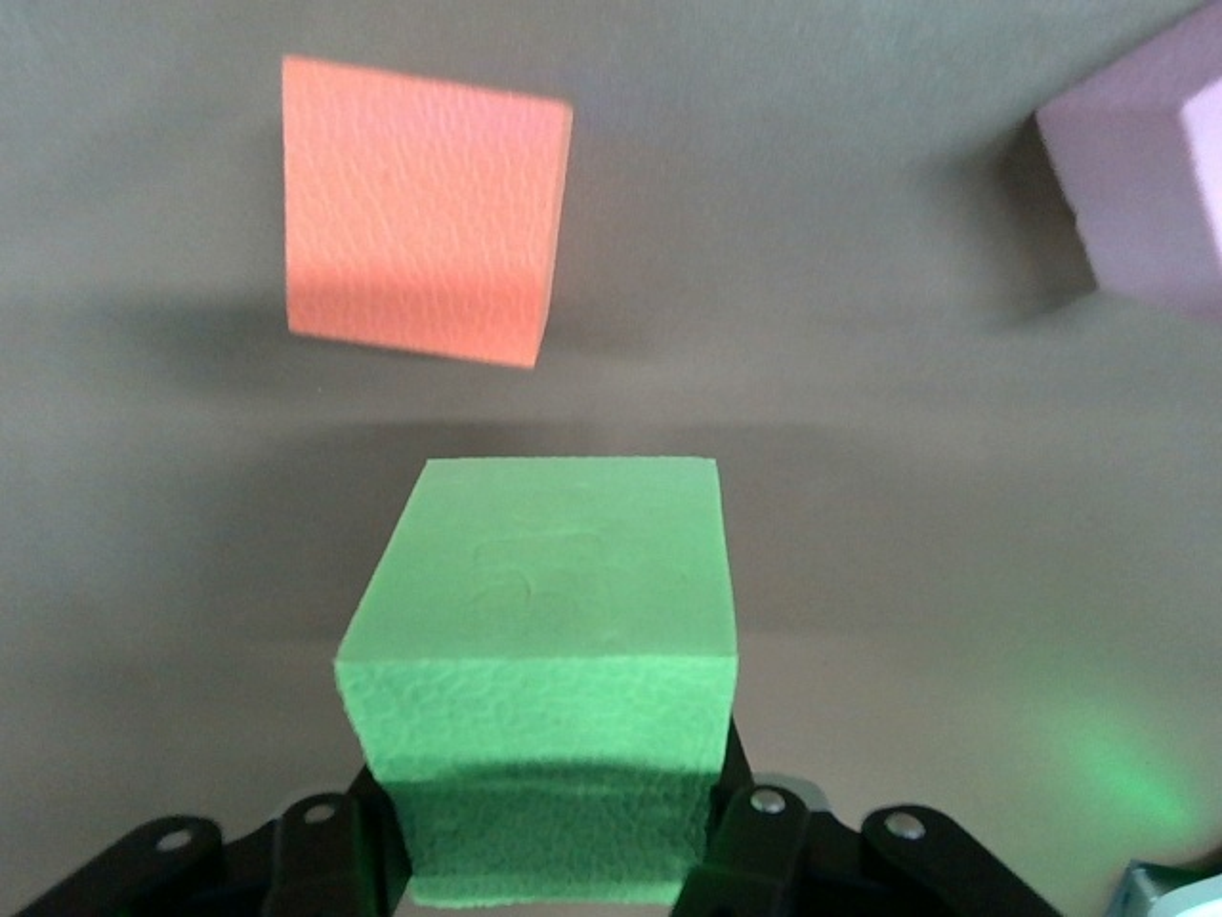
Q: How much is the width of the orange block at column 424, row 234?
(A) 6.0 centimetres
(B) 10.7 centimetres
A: (A)
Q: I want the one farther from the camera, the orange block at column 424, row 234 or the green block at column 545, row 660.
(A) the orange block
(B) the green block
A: (A)
